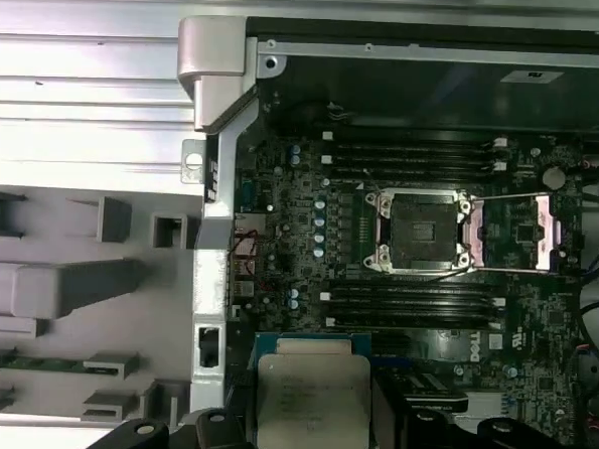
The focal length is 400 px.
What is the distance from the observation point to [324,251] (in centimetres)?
35.0

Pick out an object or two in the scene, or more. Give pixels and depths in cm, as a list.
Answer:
- grey plastic fixture tray (58, 288): 22.0 cm
- empty cpu socket (419, 229): 35.3 cm

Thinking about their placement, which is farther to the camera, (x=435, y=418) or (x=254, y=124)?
(x=254, y=124)

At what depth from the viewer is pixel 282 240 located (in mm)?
352

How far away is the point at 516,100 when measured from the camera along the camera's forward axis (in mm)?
289

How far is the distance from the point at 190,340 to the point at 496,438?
0.988 ft

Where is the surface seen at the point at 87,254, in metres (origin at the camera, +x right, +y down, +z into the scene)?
(-0.192, 0.027, 0.354)

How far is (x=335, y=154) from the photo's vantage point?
0.350 m

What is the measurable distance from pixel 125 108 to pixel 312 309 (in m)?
0.252

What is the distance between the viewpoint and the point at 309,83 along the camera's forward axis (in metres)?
0.254

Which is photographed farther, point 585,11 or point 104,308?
point 585,11

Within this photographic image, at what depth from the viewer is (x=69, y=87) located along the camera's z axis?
36.7 cm

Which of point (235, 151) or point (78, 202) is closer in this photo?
point (235, 151)

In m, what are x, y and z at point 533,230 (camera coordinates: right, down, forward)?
(0.209, 0.005, 0.358)

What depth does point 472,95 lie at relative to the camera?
0.924 ft

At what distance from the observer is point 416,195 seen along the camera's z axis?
1.163 ft

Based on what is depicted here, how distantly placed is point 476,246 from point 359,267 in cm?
10.2

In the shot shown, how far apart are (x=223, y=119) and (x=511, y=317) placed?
0.997ft
